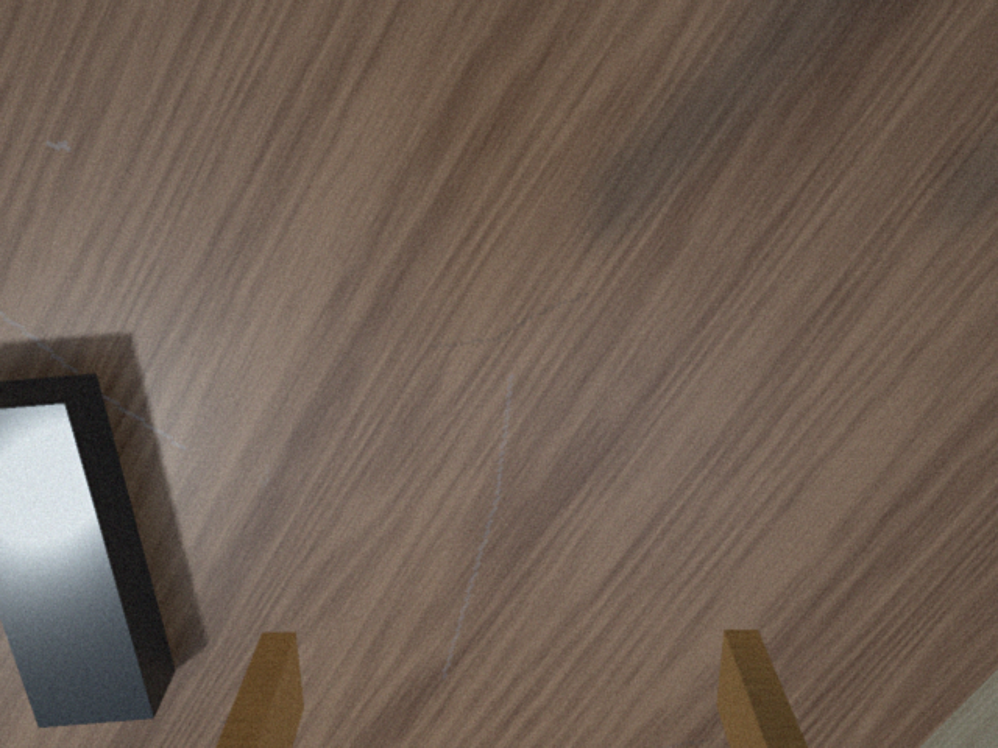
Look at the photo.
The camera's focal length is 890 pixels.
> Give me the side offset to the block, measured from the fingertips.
Left by 7.5 cm
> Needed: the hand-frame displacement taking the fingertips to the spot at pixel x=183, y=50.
Left by 5.0 cm / up by 6.5 cm / forward by 6.2 cm
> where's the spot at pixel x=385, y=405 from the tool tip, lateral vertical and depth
Left by 2.2 cm / up by 0.5 cm / forward by 6.4 cm
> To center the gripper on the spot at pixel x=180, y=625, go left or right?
Left
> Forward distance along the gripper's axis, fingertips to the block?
About 5.0 cm
